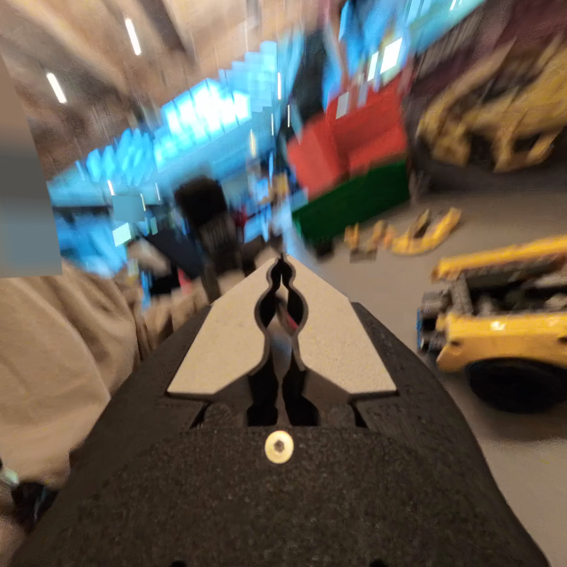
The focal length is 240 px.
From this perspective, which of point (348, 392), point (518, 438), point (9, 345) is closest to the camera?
point (348, 392)

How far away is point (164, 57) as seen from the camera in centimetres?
401.2

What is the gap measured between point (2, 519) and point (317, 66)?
6520 mm

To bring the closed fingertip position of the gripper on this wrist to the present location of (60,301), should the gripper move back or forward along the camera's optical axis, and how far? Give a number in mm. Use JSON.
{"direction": "forward", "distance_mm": 138}

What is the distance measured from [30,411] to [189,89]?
578.1 centimetres

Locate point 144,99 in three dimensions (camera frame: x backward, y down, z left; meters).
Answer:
(-4.256, -3.289, 2.481)

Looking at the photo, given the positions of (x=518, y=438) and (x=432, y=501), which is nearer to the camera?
(x=432, y=501)

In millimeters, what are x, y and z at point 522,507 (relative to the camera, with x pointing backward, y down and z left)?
(-117, 110, -118)

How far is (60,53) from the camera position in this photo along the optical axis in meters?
3.04

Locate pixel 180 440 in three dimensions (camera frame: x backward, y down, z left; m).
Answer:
(-0.051, 0.033, 0.022)

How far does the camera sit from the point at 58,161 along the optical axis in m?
4.24

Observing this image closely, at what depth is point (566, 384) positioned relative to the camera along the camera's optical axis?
12.7 cm

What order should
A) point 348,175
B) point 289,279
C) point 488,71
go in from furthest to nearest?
point 348,175 → point 488,71 → point 289,279

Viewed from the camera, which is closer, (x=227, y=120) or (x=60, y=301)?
(x=60, y=301)

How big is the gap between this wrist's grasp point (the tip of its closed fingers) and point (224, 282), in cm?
10.2

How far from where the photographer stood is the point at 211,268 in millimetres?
256

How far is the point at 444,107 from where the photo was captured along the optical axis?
421 mm

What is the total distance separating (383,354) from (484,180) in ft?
1.68

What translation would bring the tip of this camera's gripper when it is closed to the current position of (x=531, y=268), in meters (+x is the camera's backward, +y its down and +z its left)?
(-0.029, 0.004, -0.190)

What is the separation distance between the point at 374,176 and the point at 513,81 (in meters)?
0.25

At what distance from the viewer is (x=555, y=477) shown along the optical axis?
120 millimetres

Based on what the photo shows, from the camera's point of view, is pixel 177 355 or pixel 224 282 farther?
pixel 224 282

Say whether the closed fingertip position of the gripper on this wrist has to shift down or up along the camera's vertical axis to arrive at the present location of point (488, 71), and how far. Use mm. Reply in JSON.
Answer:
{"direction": "up", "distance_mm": 291}

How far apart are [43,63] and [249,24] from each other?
10.322ft

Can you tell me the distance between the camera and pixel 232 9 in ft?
12.68

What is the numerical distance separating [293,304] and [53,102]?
5677mm

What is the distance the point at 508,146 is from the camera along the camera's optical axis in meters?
0.36
